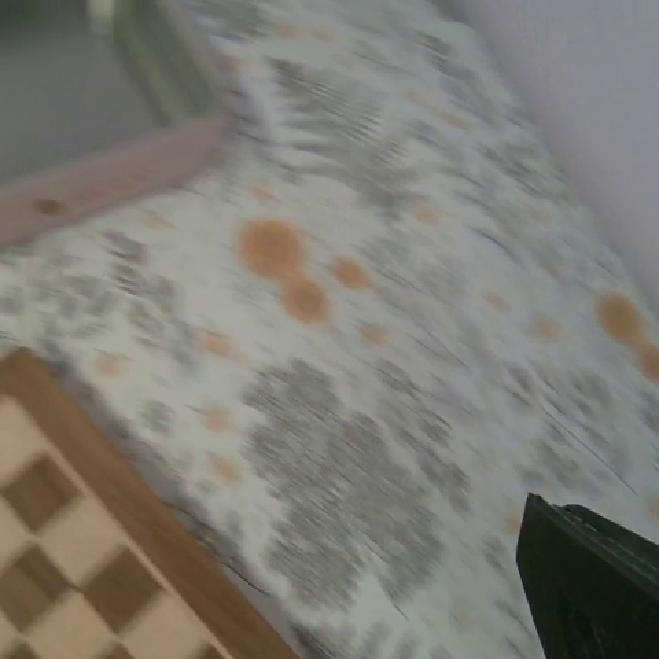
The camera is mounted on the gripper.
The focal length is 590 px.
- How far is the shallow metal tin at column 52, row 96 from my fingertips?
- About 381 mm from the shallow metal tin at column 52, row 96.
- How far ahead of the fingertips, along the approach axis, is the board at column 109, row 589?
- 126 mm or so.
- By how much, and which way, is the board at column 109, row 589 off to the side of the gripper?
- I'd say 73 mm left.
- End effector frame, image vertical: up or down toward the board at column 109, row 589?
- Head down to aim at the board at column 109, row 589.
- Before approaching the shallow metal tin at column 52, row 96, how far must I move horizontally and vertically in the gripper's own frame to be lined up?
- To center the shallow metal tin at column 52, row 96 on the tool axis, the gripper moves 145 mm left and 47 mm up.
